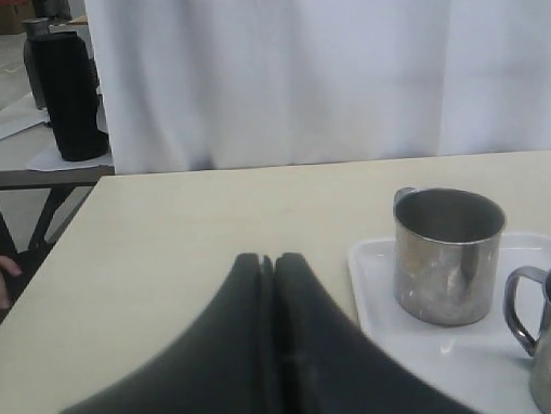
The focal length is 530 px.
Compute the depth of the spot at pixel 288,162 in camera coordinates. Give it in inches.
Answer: 29.3
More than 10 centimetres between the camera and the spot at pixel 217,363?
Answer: No.
